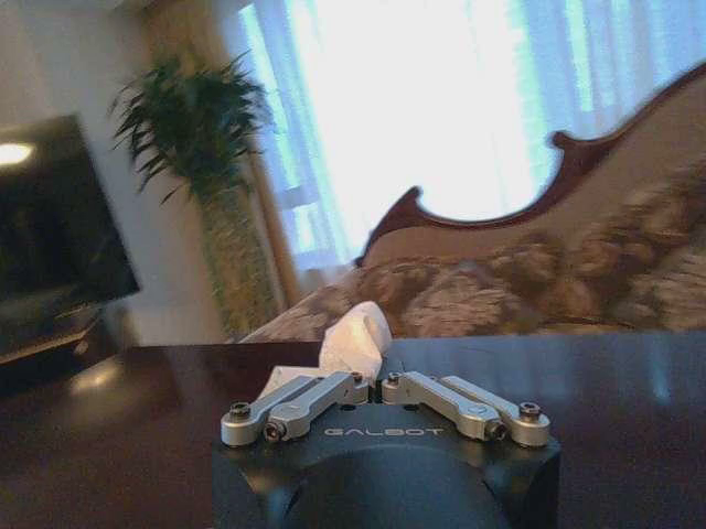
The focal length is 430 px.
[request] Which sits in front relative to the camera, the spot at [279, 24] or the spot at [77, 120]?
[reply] the spot at [77, 120]
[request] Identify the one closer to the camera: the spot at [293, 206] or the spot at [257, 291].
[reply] the spot at [257, 291]
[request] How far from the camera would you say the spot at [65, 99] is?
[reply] roughly 225 cm
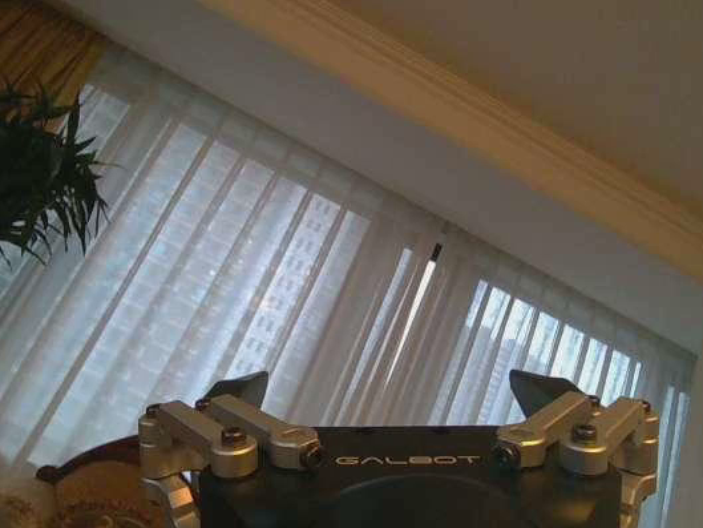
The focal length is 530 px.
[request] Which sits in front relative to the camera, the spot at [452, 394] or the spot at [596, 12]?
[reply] the spot at [596, 12]
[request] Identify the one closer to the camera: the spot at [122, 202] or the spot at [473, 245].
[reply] the spot at [122, 202]
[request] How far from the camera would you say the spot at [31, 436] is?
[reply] roughly 221 cm
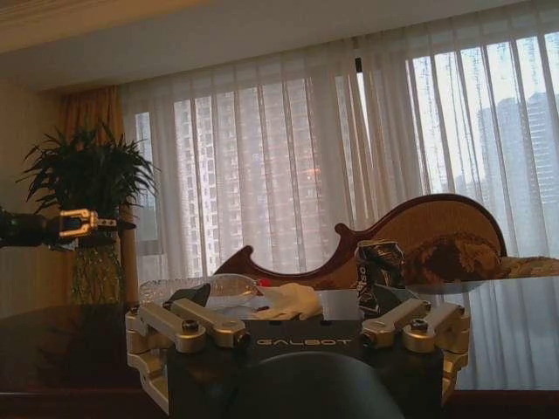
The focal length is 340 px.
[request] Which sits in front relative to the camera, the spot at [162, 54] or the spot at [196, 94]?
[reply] the spot at [162, 54]
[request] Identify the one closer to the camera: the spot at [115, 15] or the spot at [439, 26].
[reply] the spot at [115, 15]
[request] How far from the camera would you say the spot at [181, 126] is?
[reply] roughly 281 cm
